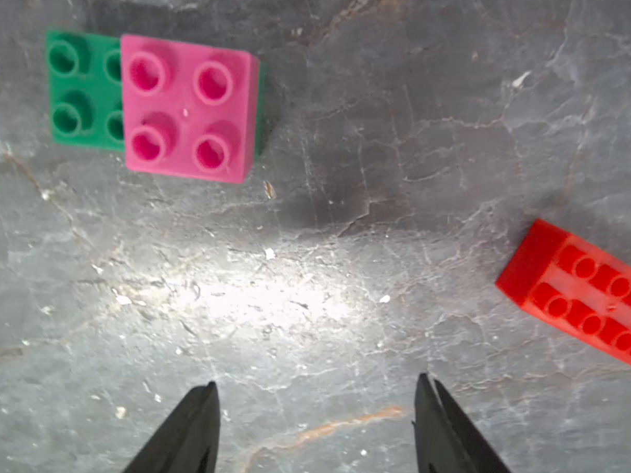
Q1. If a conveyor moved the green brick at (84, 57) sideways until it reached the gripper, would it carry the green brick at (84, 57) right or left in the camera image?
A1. Right.

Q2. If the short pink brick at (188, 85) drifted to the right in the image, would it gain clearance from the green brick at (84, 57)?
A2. Yes.

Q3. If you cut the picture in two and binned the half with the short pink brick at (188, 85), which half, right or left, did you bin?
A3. Left.

